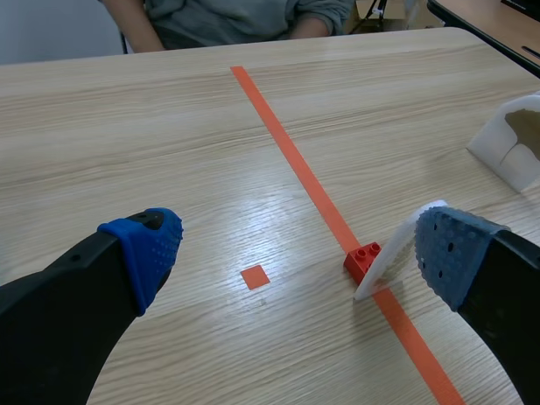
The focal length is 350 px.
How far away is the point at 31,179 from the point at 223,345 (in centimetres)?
25.2

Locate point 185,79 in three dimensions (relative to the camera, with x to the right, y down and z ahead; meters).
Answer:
(-0.116, -0.171, 0.478)

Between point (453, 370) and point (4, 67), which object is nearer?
point (453, 370)

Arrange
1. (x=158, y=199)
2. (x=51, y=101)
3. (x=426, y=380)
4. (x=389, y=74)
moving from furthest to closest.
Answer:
(x=389, y=74), (x=51, y=101), (x=158, y=199), (x=426, y=380)

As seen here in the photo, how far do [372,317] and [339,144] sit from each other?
222 millimetres

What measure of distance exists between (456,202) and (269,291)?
0.251m

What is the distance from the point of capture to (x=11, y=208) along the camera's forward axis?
0.316 meters

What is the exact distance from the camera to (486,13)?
80.6cm

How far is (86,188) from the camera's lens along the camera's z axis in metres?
0.341

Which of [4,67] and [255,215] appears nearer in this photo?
[255,215]

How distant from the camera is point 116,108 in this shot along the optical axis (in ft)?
1.382

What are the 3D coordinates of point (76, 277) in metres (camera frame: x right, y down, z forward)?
(-0.042, 0.017, 0.075)

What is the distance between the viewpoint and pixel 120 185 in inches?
13.71

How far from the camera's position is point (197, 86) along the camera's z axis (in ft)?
1.547

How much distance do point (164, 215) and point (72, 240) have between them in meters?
0.244

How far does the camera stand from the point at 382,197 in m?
0.385

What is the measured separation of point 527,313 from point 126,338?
25.8 centimetres

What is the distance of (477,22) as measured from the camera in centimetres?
76.2

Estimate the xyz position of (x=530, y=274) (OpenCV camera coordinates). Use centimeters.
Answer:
(5.8, 1.6, 7.5)

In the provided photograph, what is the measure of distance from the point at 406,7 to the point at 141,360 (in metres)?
2.369

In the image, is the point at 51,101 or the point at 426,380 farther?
the point at 51,101

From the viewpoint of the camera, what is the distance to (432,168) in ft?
1.406

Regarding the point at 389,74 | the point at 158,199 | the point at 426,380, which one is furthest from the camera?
the point at 389,74
